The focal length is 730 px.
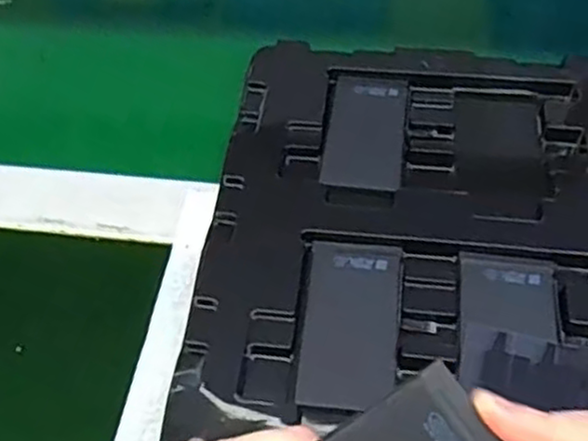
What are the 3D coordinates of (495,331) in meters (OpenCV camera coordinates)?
(0.091, 0.050, 0.332)

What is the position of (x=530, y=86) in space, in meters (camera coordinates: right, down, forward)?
(0.141, -0.080, 0.438)

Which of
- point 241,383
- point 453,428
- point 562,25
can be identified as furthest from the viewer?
point 562,25

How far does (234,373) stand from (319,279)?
0.206ft

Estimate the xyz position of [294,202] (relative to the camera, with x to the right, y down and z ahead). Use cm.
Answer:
(0.0, -1.0, 38.4)

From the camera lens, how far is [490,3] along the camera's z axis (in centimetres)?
57.1

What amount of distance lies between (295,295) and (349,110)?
0.132 meters

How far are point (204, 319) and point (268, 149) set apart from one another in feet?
0.369

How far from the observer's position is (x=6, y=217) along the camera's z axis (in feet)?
1.318

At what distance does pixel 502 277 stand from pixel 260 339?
12.1cm

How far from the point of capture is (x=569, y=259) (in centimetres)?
35.5

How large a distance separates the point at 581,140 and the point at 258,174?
17.9cm

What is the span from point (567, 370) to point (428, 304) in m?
0.067

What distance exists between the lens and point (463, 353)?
32.7 centimetres

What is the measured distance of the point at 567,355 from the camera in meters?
0.323

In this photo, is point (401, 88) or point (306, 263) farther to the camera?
point (401, 88)

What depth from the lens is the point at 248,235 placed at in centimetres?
37.2

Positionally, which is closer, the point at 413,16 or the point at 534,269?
the point at 534,269

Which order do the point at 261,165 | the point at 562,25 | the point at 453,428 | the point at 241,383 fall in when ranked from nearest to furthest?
the point at 453,428 → the point at 241,383 → the point at 261,165 → the point at 562,25

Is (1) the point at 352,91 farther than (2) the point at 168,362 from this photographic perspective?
Yes

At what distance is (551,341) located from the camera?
32.9cm

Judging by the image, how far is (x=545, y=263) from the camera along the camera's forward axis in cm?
35.6

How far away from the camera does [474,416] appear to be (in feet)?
0.681
